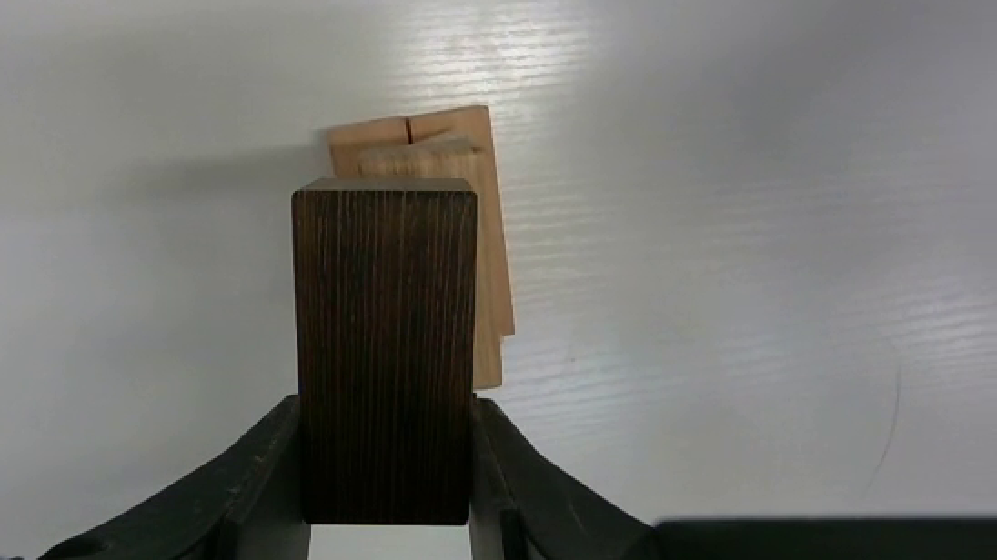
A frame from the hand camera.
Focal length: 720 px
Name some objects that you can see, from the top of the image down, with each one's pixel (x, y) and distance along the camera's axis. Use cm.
light brown wooden block: [473, 122]; 21.9 cm
light brown wooden block: [346, 142]; 21.6 cm

